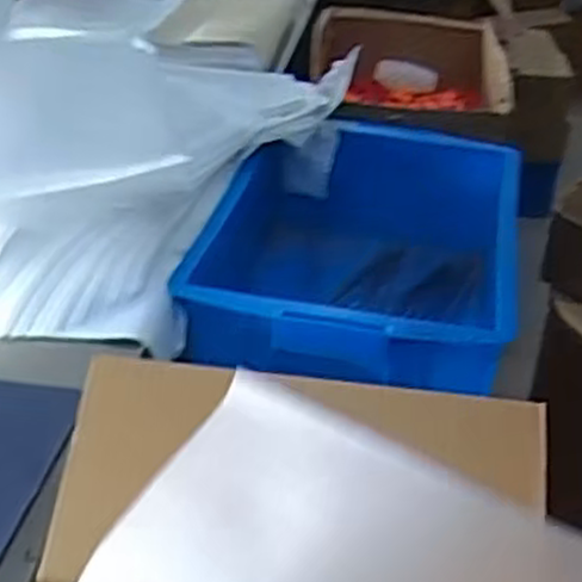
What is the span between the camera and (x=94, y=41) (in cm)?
107.0

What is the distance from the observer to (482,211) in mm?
1099

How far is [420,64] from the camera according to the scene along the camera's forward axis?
1557 mm

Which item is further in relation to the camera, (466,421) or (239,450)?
(466,421)

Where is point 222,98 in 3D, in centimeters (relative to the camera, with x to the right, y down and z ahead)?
(-7.9, -22.2, 107.6)

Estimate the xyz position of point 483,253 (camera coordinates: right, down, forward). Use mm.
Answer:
(236, -45, 1107)

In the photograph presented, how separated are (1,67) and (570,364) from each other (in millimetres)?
931

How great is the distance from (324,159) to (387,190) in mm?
87

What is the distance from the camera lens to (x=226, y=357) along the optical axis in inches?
31.07

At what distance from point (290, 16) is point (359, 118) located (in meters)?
0.47

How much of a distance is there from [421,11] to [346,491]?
51.02 inches

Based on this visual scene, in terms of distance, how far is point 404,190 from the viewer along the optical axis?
1.10 metres

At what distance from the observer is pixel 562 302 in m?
1.51

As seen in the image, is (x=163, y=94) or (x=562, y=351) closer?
(x=163, y=94)

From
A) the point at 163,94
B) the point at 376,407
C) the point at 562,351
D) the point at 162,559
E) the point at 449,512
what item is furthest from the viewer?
the point at 562,351

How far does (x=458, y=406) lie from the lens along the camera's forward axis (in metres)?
0.58

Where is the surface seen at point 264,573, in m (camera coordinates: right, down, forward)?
(-0.013, 0.138, 0.436)

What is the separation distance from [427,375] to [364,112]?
47.1 centimetres

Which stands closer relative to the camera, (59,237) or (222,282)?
(59,237)

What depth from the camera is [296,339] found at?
0.77m

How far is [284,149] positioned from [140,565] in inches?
25.31

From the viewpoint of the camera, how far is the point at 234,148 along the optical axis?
3.259 feet

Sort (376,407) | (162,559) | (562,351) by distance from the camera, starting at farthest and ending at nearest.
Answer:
(562,351), (376,407), (162,559)
